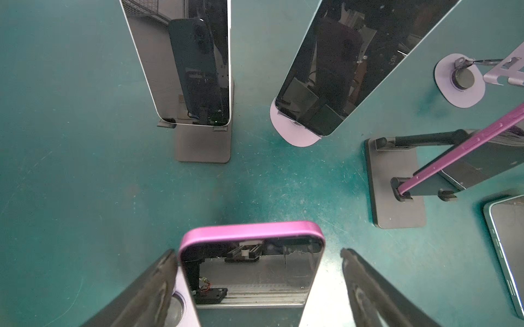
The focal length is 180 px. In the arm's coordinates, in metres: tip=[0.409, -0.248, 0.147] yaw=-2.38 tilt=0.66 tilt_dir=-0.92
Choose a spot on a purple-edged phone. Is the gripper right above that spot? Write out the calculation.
Purple-edged phone: at (252, 271)
Where the gripper would land: (257, 262)
Error right in the image: about -0.001 m
Error up in the image: about -0.004 m
Image right, in the arm's axes = (cos(yaw), sin(yaw)) = (cos(-2.38), sin(-2.38)) = (-0.724, -0.690)
Image up, in the arm's axes = (-sin(yaw), cos(yaw)) = (0.690, -0.724)
Move = error right * image right + error up * image up = -0.001 * (-0.724, -0.690) + (-0.004) * (0.690, -0.724) = (-0.002, 0.004) m
Target = tip + move = (0.409, -0.248) + (-0.002, 0.004) = (0.407, -0.244) m
Length of the move = sqrt((-0.002)^2 + 0.004^2) = 0.004 m
Lined up (within 0.02 m)? 0.004 < 0.02, so yes
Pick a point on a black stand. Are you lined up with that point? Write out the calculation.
Black stand: at (396, 210)
Where the gripper would land: (257, 262)
Error right in the image: about 0.196 m
Error up in the image: about 0.012 m
Image right, in the arm's axes = (cos(yaw), sin(yaw)) = (cos(-2.38), sin(-2.38)) = (-0.724, -0.690)
Image up, in the arm's axes = (-sin(yaw), cos(yaw)) = (0.690, -0.724)
Move = error right * image right + error up * image up = 0.196 * (-0.724, -0.690) + 0.012 * (0.690, -0.724) = (-0.134, -0.144) m
Target = tip + move = (0.409, -0.248) + (-0.134, -0.144) = (0.275, -0.392) m
Length of the move = sqrt((-0.134)^2 + (-0.144)^2) = 0.197 m
Lined up (within 0.02 m)? 0.197 >= 0.02, so no
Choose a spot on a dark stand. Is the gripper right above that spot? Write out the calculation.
Dark stand: at (204, 144)
Where the gripper would land: (257, 262)
Error right in the image: about -0.056 m
Error up in the image: about 0.092 m
Image right, in the arm's axes = (cos(yaw), sin(yaw)) = (cos(-2.38), sin(-2.38)) = (-0.724, -0.690)
Image up, in the arm's axes = (-sin(yaw), cos(yaw)) = (0.690, -0.724)
Move = error right * image right + error up * image up = -0.056 * (-0.724, -0.690) + 0.092 * (0.690, -0.724) = (0.104, -0.028) m
Target = tip + move = (0.409, -0.248) + (0.104, -0.028) = (0.513, -0.276) m
Length of the move = sqrt(0.104^2 + (-0.028)^2) = 0.108 m
Lined up (within 0.02 m)? 0.108 >= 0.02, so no
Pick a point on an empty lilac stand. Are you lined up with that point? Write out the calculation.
Empty lilac stand: at (459, 79)
Where the gripper would land: (257, 262)
Error right in the image: about 0.328 m
Error up in the image: about 0.195 m
Image right, in the arm's axes = (cos(yaw), sin(yaw)) = (cos(-2.38), sin(-2.38)) = (-0.724, -0.690)
Image up, in the arm's axes = (-sin(yaw), cos(yaw)) = (0.690, -0.724)
Move = error right * image right + error up * image up = 0.328 * (-0.724, -0.690) + 0.195 * (0.690, -0.724) = (-0.103, -0.367) m
Target = tip + move = (0.409, -0.248) + (-0.103, -0.367) = (0.306, -0.615) m
Length of the move = sqrt((-0.103)^2 + (-0.367)^2) = 0.381 m
Lined up (within 0.02 m)? 0.381 >= 0.02, so no
